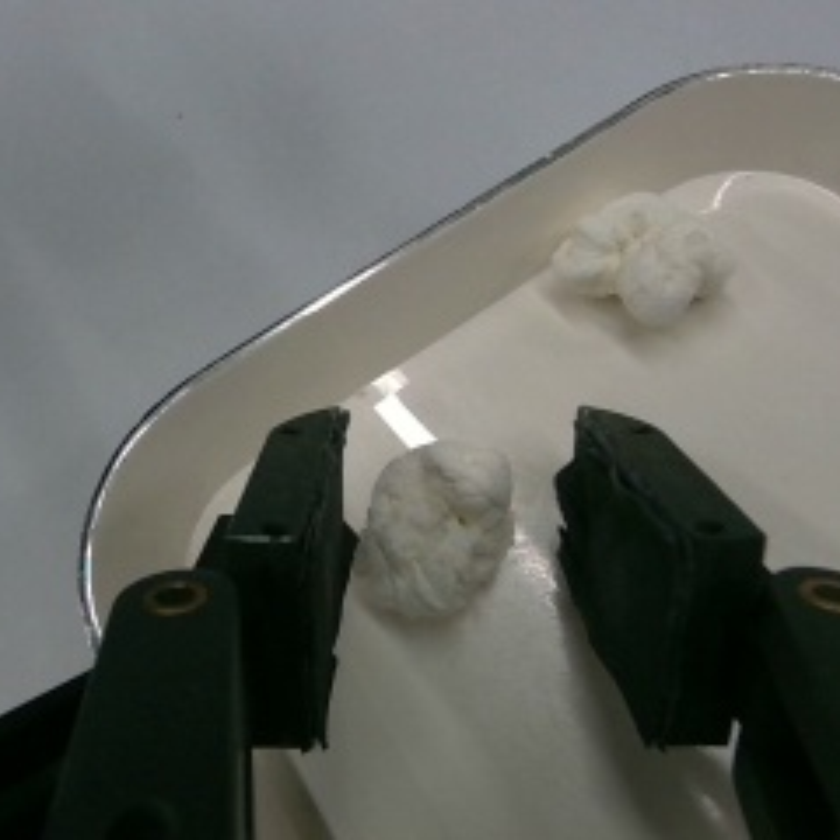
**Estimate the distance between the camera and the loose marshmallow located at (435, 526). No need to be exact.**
It's 4 inches away.

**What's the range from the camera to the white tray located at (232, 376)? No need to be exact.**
Around 5 inches.

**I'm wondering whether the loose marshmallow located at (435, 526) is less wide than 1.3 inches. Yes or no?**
Yes

